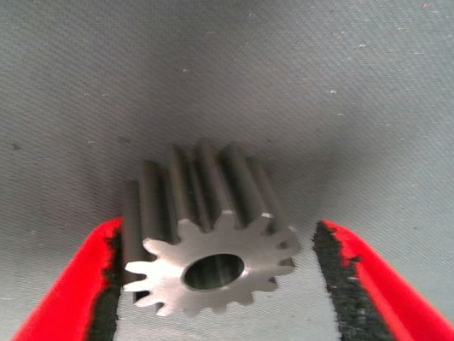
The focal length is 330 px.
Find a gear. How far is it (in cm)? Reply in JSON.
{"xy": [207, 236], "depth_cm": 7.2}
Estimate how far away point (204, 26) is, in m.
0.07
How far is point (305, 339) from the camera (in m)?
0.17
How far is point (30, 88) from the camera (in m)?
0.07
